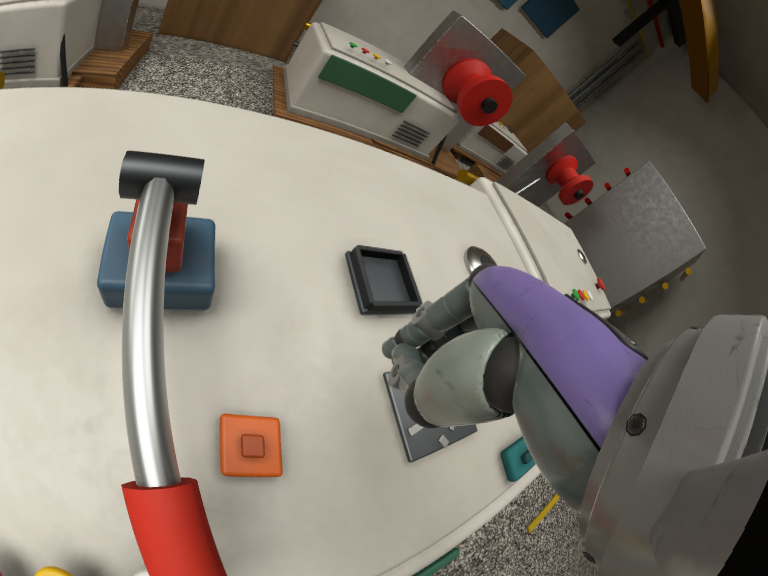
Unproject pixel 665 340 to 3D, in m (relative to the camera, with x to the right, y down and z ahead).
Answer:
(4.641, 0.866, 3.566)

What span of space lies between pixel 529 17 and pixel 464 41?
2.768m

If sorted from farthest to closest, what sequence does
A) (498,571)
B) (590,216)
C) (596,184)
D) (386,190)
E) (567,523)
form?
(596,184) → (590,216) → (567,523) → (498,571) → (386,190)

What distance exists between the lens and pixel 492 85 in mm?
1752

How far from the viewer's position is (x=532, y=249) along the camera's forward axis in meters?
1.201

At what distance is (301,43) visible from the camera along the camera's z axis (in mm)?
1712

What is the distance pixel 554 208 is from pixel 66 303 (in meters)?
6.506

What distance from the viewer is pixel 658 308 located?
3.711 meters

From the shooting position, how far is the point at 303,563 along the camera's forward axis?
0.691ft

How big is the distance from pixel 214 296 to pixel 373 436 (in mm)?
239

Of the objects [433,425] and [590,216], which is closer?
[433,425]

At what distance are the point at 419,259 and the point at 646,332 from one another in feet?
18.127

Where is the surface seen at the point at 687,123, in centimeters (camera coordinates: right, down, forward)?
(529.3, -286.9, 296.1)

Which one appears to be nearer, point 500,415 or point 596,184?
point 500,415

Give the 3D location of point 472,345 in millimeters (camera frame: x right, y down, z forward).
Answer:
(25, 16, 84)

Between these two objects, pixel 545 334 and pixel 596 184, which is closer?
pixel 545 334

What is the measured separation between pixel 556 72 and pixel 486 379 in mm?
6011

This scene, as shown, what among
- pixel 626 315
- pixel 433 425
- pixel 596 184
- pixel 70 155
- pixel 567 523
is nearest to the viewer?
pixel 433 425

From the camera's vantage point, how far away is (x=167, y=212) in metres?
0.164

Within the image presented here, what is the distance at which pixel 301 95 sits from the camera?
1.591 m

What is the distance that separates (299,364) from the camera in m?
0.326

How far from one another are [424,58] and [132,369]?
7.974 feet

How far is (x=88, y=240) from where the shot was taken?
0.748ft
